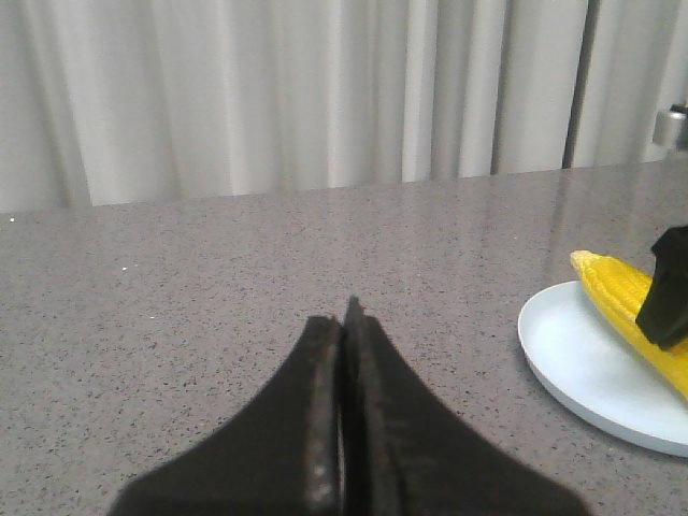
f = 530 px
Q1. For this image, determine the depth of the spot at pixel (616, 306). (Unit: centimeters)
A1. approx. 39.1 centimeters

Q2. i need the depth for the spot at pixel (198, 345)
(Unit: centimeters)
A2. approx. 42.1 centimeters

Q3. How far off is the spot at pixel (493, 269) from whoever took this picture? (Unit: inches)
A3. approx. 20.4 inches

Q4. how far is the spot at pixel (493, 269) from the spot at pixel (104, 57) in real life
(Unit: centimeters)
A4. approx. 50.1 centimeters

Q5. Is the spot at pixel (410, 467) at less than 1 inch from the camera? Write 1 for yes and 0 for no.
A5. 0

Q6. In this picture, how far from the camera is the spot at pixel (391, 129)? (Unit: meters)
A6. approx. 0.729 meters

